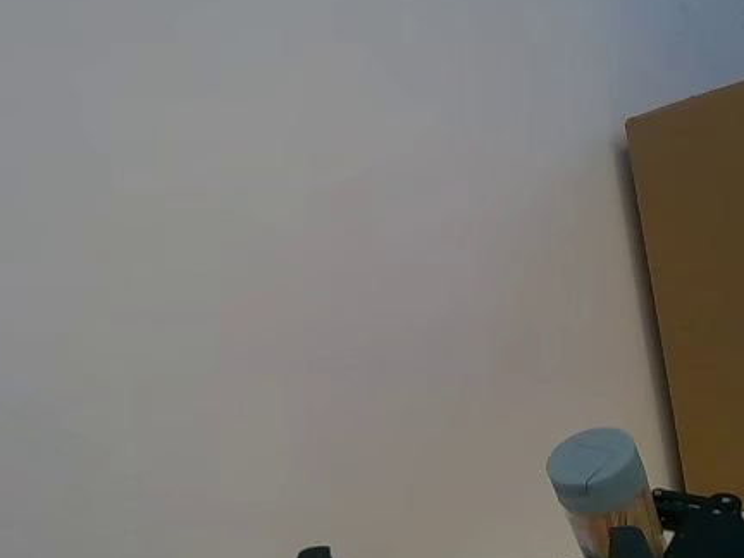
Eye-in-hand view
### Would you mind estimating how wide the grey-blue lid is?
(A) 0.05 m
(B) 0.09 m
A

